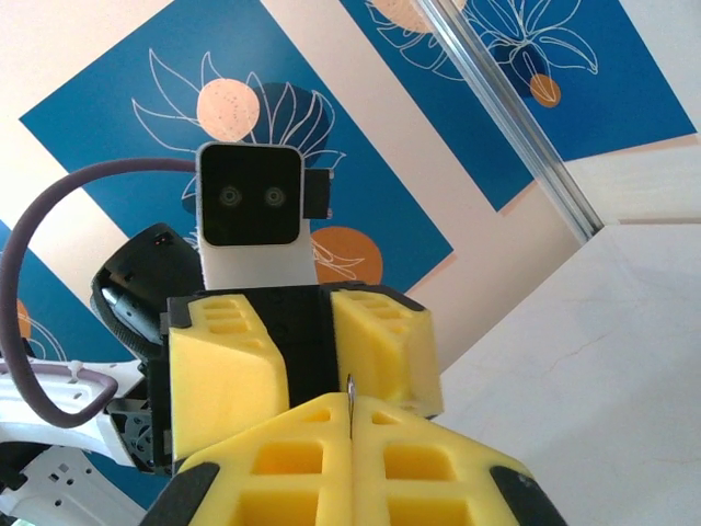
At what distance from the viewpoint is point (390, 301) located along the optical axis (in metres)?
0.155

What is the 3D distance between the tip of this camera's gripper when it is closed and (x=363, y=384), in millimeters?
47

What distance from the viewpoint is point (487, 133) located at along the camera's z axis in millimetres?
781

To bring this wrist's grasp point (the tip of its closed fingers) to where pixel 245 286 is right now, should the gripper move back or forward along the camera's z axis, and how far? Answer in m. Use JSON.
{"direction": "forward", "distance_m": 0.094}

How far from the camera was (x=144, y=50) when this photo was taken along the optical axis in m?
0.677

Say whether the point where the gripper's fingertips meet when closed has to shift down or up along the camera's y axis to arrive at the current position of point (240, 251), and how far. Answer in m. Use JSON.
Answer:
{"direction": "up", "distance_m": 0.039}

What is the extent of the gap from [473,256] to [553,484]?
0.440m

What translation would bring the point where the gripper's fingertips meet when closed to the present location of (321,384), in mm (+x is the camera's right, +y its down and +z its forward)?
(-13, 17, 86)

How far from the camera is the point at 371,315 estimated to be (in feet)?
0.458

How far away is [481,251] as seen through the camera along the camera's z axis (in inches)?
31.36

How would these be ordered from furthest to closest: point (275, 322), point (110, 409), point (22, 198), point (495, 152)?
1. point (495, 152)
2. point (22, 198)
3. point (110, 409)
4. point (275, 322)

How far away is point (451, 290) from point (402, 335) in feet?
2.287

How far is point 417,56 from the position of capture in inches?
29.50

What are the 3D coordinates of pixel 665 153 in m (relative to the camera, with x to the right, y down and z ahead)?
(0.436, -0.150, 0.586)

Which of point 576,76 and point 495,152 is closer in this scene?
point 576,76

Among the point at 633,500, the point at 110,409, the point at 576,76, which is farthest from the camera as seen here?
the point at 576,76

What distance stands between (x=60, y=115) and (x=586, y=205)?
910 millimetres

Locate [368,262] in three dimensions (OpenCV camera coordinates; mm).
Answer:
(36, -1, 761)

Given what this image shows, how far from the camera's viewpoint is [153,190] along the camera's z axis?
695mm

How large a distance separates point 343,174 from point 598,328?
45.1 centimetres

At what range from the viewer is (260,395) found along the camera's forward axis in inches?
3.91

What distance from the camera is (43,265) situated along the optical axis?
0.677m

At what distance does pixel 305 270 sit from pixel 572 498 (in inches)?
14.75

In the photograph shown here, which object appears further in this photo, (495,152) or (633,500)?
(495,152)

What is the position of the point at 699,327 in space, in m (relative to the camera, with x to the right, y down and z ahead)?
(0.376, 0.069, 0.457)

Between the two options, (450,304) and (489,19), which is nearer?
(489,19)

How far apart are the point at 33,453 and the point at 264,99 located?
57.2 cm
